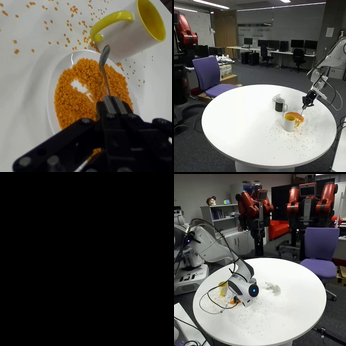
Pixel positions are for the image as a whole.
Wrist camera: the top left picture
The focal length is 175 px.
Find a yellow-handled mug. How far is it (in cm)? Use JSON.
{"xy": [126, 39], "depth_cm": 28.4}
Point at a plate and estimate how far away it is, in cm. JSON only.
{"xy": [50, 104], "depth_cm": 21.6}
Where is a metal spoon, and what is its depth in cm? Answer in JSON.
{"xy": [104, 55], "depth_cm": 24.7}
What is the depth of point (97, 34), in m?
0.30
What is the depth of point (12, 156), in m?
0.18
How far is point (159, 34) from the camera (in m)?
0.30
